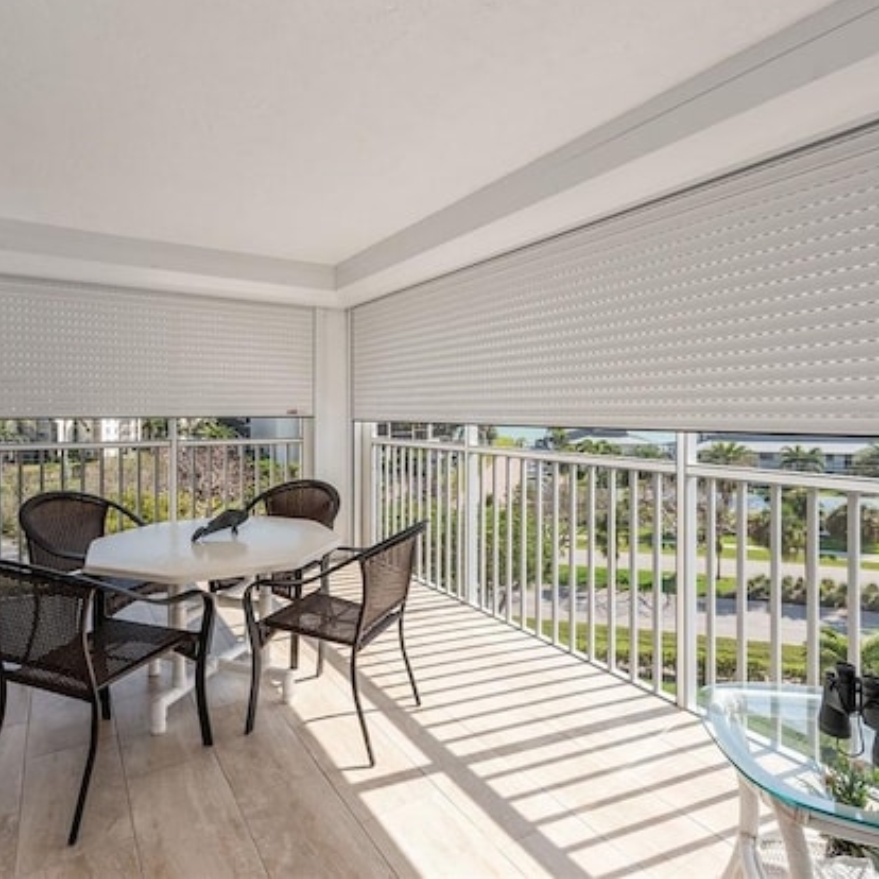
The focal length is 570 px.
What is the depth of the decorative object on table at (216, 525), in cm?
297.5
